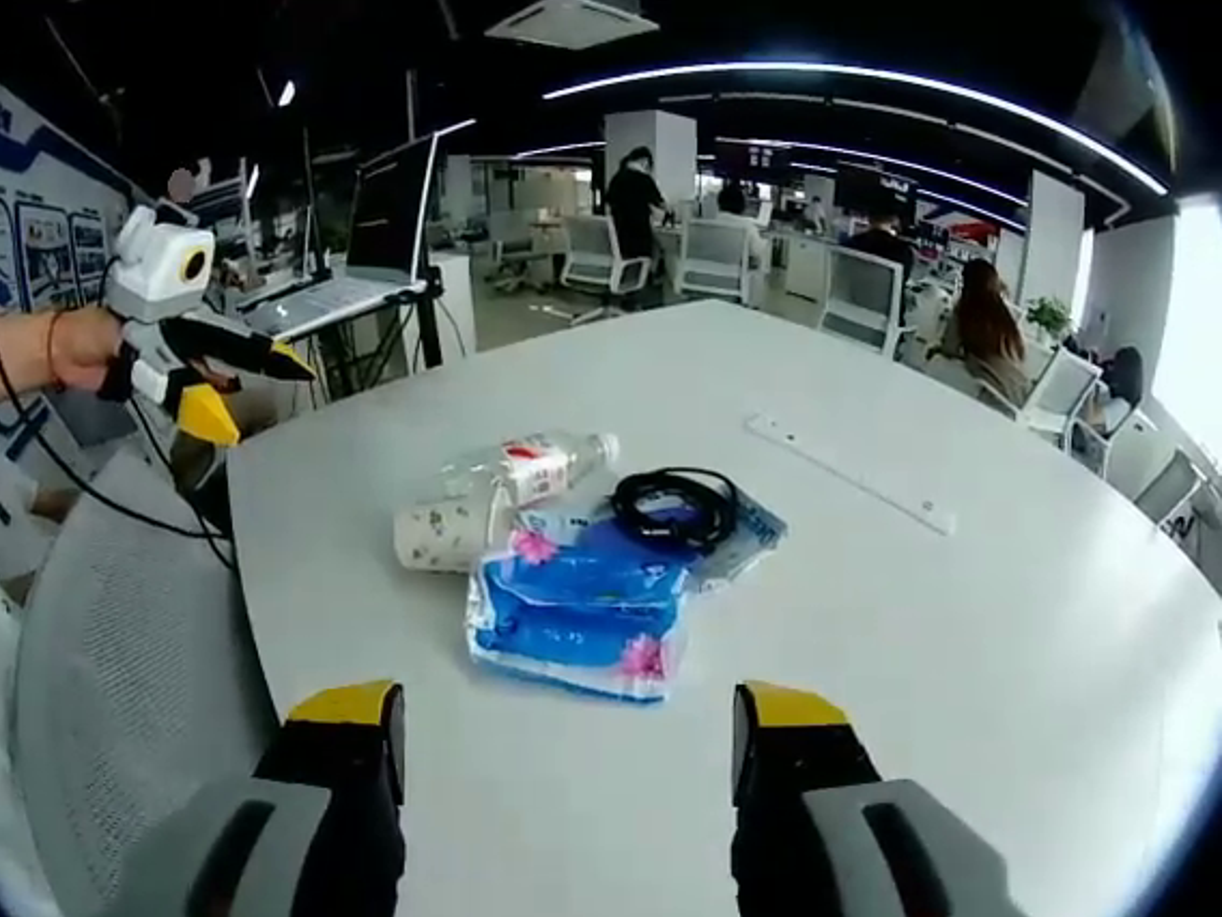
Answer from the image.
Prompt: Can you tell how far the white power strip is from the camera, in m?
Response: Approx. 0.391 m

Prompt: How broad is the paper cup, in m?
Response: Approx. 0.056 m

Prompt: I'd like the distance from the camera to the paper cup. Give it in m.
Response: Approx. 0.318 m

